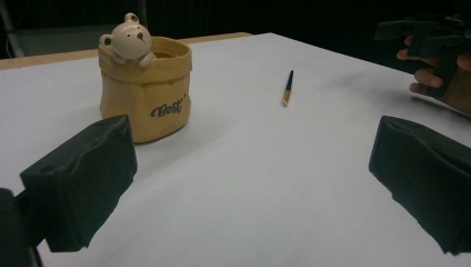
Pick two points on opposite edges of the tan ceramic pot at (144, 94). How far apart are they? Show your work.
Real span: about 7.3 cm
Edge pixels: (102, 90), (187, 88)
Span in pixels = sqrt((187 - 102)^2 + (90 - 88)^2) = 85 px
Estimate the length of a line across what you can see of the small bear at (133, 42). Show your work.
Real span: about 3.2 cm
Edge pixels: (114, 59), (147, 31)
Span in pixels = sqrt((147 - 114)^2 + (59 - 31)^2) = 43 px
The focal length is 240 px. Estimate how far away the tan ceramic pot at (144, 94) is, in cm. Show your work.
Depth = focal length * real span / span in pixels = 240 * 7.3 / 85 = 20.6 cm
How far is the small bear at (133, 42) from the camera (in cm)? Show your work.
Depth = focal length * real span / span in pixels = 240 * 3.2 / 43 = 17.9 cm
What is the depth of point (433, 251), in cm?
16.7
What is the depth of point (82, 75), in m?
0.324
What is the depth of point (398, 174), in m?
0.075
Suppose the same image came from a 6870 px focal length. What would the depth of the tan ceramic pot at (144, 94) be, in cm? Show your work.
Depth = focal length * real span / span in pixels = 6870 * 7.3 / 85 = 590.0 cm
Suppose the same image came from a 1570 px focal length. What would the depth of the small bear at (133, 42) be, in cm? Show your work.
Depth = focal length * real span / span in pixels = 1570 * 3.2 / 43 = 116.8 cm
